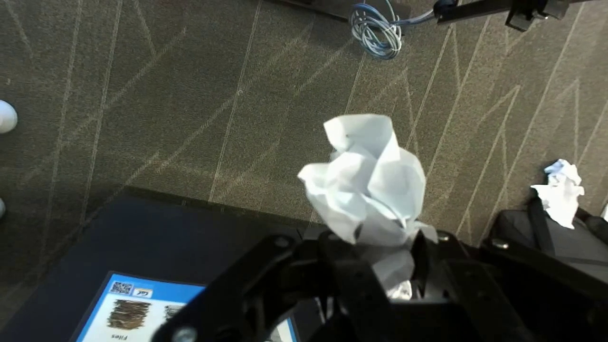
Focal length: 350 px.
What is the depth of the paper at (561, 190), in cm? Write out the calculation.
True span ≈ 17.1 cm
Edges: (547, 166), (575, 213)
Span in the image = √((575 - 547)² + (213 - 166)²) = 55 px
Distance = focal length × true span / span in the image = 350 × 17.1 / 55 = 108.8 cm
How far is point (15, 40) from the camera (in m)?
0.783
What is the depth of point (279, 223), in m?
1.044
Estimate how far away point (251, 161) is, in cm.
97.5
